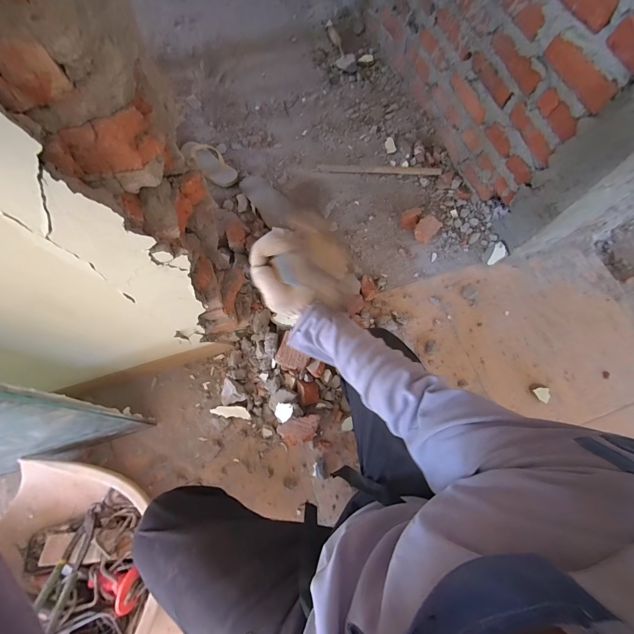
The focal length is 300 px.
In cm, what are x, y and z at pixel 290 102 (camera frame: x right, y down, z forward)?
(-10.3, -82.1, 113.7)

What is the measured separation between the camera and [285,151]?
1.056m

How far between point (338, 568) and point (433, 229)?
2.863ft

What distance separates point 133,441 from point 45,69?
2.450 ft

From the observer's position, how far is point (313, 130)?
43.06 inches

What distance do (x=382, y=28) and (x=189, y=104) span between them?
804mm

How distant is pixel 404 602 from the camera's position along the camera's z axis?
0.656 feet

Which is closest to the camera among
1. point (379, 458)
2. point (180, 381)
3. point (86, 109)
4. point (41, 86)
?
point (41, 86)

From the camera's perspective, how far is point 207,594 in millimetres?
397

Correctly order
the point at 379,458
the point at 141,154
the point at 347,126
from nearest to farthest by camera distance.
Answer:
the point at 141,154 < the point at 379,458 < the point at 347,126

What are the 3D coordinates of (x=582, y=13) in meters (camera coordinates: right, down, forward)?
(0.505, -0.577, 0.564)

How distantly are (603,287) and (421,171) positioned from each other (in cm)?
64.5

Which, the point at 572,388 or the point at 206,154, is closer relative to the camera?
the point at 572,388

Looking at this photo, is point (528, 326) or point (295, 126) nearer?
point (528, 326)

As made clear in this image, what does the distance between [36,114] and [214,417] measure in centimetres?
65.0

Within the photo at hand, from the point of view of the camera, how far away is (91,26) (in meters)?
0.209

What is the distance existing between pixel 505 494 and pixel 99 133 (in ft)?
1.397

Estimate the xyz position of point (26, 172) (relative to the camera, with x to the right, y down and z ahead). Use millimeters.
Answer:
(-223, -111, 227)

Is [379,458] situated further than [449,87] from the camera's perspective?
No

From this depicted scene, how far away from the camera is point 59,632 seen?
539mm

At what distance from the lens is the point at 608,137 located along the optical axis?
1.879 ft

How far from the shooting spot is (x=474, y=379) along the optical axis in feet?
2.554

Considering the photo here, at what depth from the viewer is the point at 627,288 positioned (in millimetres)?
865
